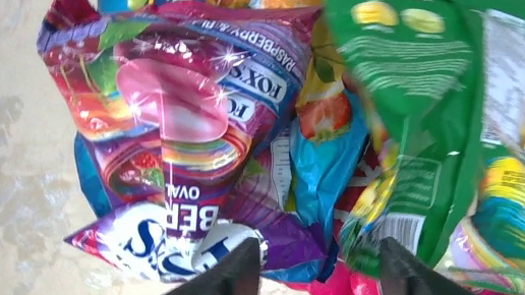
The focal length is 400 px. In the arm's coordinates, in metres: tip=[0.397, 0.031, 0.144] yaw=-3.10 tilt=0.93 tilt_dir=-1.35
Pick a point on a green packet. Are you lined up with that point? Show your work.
Green packet: at (419, 22)
Where the gripper would land if lowered straight down: (363, 229)
Offset right in the image ~ 0.037 m
Offset up in the image ~ 0.097 m
Image right, in the arm's axes = (cos(yaw), sin(yaw)) = (cos(-3.10), sin(-3.10)) = (-0.999, -0.042)
Image up, in the arm's axes = (-sin(yaw), cos(yaw)) = (0.042, -0.999)
Move = offset right * image right + offset up * image up = 0.037 * (-0.999, -0.042) + 0.097 * (0.042, -0.999) = (-0.033, -0.098) m
Goal = tip + move = (0.397, 0.031) + (-0.033, -0.098) = (0.364, -0.067) m
Length of the move = sqrt((-0.033)**2 + (-0.098)**2) = 0.103 m
Lined up (within 0.02 m)? 0.103 >= 0.02, so no
